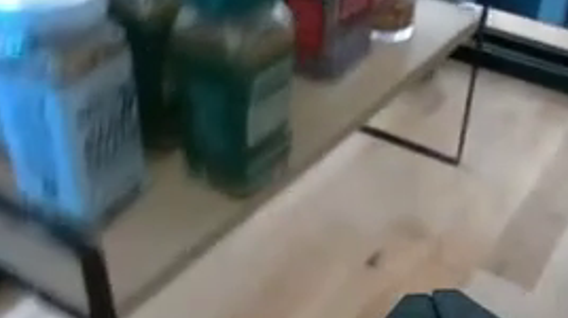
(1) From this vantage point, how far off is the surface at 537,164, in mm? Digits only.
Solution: 633
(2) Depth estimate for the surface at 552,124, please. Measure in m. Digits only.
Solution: 0.699
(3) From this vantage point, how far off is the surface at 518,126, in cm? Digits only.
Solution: 69.4
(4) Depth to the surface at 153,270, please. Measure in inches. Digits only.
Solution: 11.8
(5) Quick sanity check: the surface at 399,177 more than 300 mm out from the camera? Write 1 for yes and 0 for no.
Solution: 1
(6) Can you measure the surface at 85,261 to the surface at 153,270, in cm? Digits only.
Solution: 4.6
